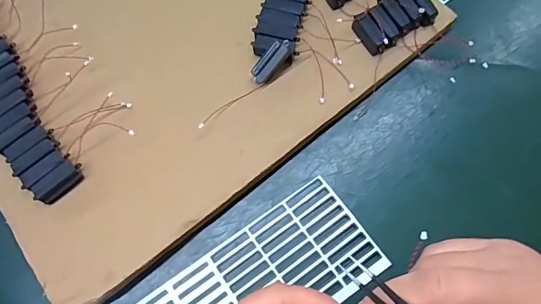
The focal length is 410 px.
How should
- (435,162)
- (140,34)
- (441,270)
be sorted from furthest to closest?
(140,34) → (435,162) → (441,270)

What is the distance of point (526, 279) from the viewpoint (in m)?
0.163

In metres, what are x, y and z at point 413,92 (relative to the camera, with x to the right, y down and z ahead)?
(0.096, -0.040, 0.273)

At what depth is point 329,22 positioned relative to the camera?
276 mm

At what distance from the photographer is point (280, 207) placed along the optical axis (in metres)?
0.254

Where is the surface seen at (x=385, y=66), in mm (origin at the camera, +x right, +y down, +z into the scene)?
(76, -56, 267)

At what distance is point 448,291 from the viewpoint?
0.159 meters

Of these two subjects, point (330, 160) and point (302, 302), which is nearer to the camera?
point (302, 302)

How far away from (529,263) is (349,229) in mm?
97

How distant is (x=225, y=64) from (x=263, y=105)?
4.1cm

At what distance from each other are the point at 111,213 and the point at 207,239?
60 millimetres

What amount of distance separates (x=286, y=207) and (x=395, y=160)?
76 millimetres

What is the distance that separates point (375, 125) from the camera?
268 mm

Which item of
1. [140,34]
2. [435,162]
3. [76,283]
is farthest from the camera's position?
[140,34]

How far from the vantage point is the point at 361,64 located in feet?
0.881

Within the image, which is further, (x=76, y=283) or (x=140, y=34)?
(x=140, y=34)

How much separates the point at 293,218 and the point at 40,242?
0.150 meters

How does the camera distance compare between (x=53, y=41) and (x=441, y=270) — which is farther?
(x=53, y=41)

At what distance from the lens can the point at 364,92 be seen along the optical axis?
0.263 metres

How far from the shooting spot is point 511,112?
26.4 cm

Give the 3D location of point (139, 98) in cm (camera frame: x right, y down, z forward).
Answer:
(-8.7, -3.6, 27.1)

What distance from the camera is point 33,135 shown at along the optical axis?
25.3 cm
